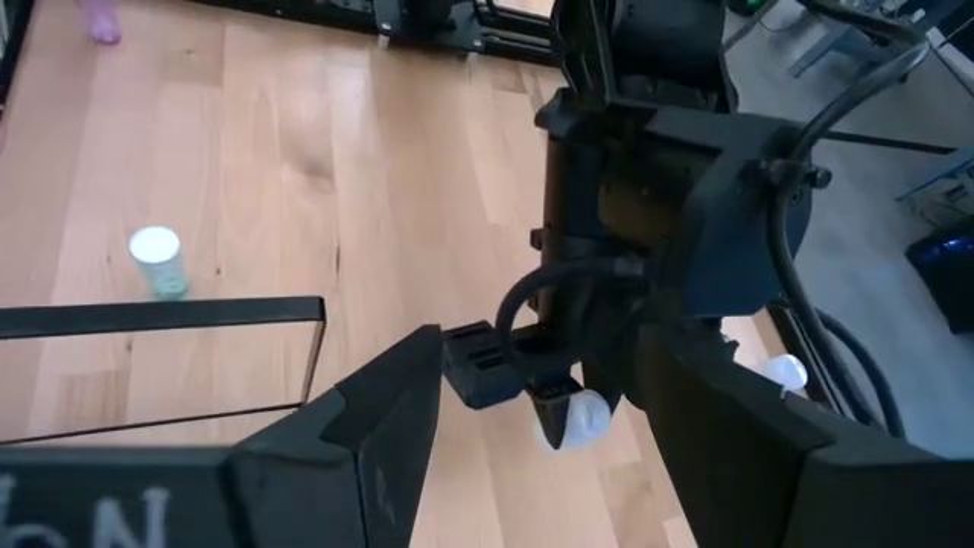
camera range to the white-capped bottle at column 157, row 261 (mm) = 298
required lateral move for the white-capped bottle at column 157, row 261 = left
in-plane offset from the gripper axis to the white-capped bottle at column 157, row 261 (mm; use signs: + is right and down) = [-211, 43]
